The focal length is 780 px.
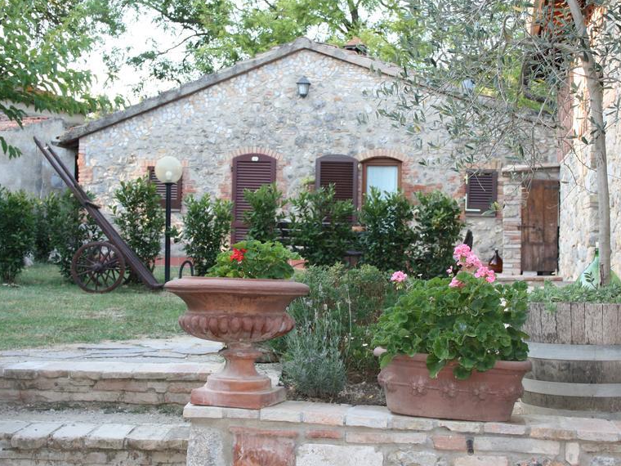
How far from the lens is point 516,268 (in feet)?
37.6

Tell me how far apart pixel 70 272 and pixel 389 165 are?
255 inches

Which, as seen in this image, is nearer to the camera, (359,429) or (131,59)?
(359,429)

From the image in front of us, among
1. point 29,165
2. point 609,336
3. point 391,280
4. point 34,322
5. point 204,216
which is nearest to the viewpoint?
point 609,336

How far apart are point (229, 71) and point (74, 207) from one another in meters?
4.94

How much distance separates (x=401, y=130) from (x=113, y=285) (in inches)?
257

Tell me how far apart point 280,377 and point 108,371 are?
115 centimetres

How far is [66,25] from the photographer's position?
966cm

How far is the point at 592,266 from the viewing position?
383 centimetres

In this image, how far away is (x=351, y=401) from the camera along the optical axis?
3.74 m

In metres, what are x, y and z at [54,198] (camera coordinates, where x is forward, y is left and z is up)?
(11.58, 3.71, 0.50)

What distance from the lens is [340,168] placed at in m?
14.7

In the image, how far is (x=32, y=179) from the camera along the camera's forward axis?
60.0 feet

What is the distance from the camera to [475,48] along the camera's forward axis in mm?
3614

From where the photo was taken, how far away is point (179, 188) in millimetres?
15142

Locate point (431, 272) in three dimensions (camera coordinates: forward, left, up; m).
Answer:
(9.02, -1.40, -0.46)

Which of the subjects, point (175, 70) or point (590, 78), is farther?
point (175, 70)

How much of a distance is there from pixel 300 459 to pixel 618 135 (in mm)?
4823

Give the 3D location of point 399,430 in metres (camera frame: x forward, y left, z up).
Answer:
(2.88, -0.33, -0.73)

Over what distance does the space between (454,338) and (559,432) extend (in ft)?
1.68

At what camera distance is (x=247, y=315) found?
10.1 ft

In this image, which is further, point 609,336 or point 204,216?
point 204,216

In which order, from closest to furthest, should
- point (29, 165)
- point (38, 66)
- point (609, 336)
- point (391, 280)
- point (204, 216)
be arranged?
point (609, 336)
point (391, 280)
point (38, 66)
point (204, 216)
point (29, 165)
